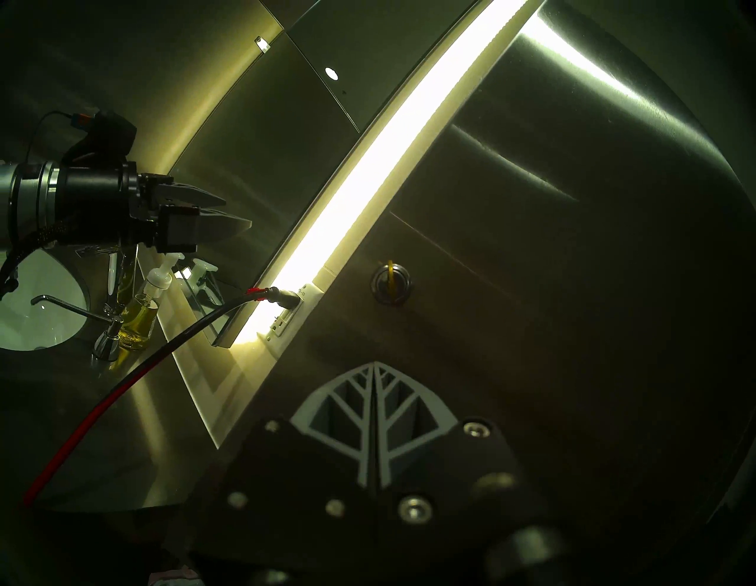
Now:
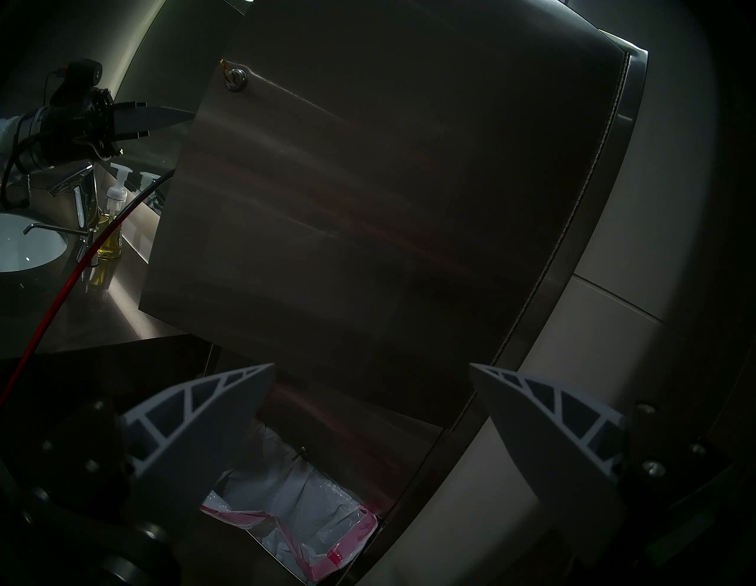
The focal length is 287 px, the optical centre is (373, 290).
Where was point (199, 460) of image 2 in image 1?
on the gripper
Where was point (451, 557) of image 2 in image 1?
out of view
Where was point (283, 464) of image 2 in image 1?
out of view
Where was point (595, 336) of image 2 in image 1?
out of view
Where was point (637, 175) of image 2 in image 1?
out of view
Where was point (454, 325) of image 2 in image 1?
out of view
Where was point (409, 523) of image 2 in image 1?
out of view
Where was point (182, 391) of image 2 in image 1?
on the gripper
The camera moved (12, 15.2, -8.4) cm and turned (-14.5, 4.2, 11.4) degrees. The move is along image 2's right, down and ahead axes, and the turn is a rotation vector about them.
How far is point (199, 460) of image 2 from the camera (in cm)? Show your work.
In image 1: it moves with the camera, so can't triangulate
Depth by eye ≈ 6.8 cm
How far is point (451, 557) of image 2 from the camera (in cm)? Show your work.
In image 1: out of view, so can't triangulate
Depth by eye ≈ 33.5 cm
